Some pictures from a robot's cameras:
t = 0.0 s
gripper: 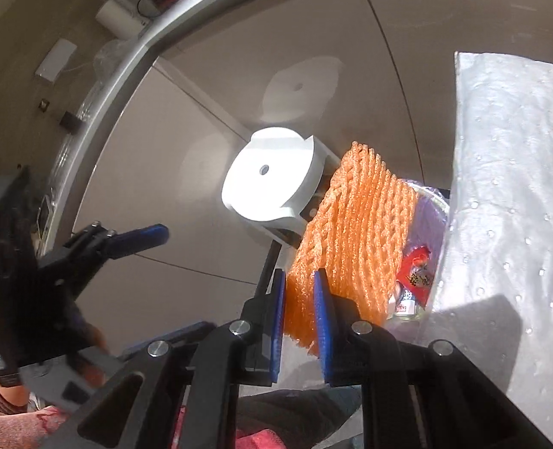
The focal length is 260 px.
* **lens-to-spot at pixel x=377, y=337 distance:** 7.0 centimetres
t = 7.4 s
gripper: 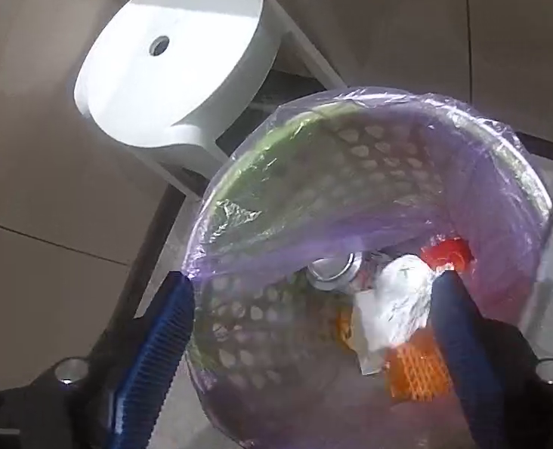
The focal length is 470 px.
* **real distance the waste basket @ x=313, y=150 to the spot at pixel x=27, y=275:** 58.9 centimetres
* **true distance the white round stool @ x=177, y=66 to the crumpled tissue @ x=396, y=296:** 37.9 centimetres
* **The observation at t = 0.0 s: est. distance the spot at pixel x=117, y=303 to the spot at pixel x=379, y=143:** 80.5 centimetres
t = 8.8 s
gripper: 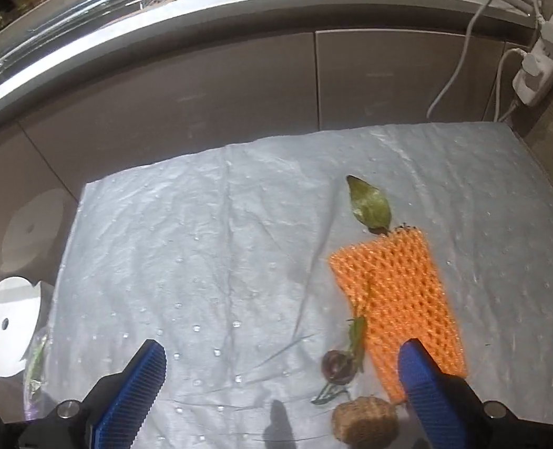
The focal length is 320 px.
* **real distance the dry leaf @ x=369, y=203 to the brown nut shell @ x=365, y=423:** 18.4 centimetres
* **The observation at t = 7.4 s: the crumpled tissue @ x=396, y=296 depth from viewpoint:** 41.9 centimetres
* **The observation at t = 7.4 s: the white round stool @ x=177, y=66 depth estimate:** 55.2 centimetres
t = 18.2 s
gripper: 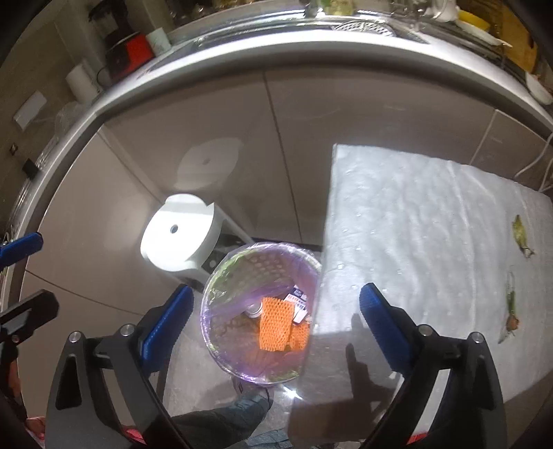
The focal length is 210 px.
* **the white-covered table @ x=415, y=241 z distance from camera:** 20.8 centimetres
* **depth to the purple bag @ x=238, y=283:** 43.1 centimetres
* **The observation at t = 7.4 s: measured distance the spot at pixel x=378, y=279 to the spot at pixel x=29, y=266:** 57.5 centimetres
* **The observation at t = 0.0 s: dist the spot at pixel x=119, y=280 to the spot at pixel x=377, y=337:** 68.1 centimetres
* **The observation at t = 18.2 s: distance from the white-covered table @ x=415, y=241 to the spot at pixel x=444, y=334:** 11.4 centimetres
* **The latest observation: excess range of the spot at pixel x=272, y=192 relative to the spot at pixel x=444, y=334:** 46.1 centimetres
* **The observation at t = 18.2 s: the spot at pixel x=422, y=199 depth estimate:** 23.0 centimetres
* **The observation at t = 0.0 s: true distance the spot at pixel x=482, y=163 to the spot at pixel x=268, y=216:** 51.8 centimetres
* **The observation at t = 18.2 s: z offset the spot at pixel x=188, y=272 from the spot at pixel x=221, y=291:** 19.3 centimetres
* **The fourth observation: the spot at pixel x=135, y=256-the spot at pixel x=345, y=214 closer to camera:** the spot at pixel x=345, y=214
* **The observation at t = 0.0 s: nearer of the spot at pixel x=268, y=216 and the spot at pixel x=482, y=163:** the spot at pixel x=482, y=163
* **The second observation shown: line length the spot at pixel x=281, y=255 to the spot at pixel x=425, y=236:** 15.4 centimetres
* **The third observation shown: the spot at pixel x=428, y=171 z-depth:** 31.2 centimetres
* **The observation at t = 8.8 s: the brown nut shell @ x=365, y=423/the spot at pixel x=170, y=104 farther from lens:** the spot at pixel x=170, y=104
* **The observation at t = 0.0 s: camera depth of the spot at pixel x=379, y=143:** 62.7 centimetres
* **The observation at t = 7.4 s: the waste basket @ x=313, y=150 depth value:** 34.6 centimetres
